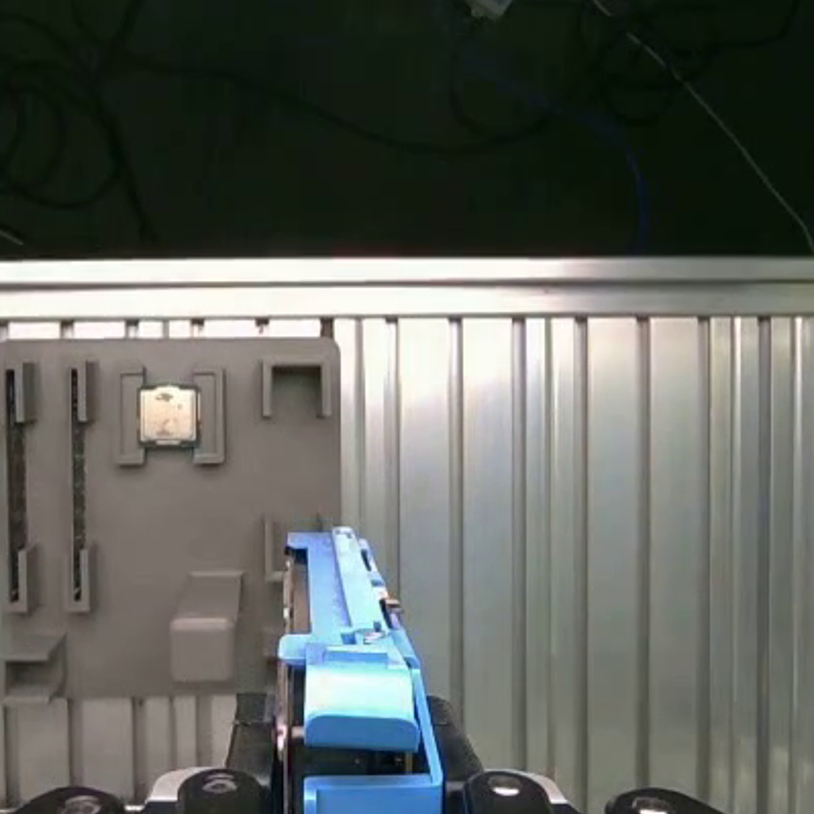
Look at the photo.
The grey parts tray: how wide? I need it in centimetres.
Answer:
19.3
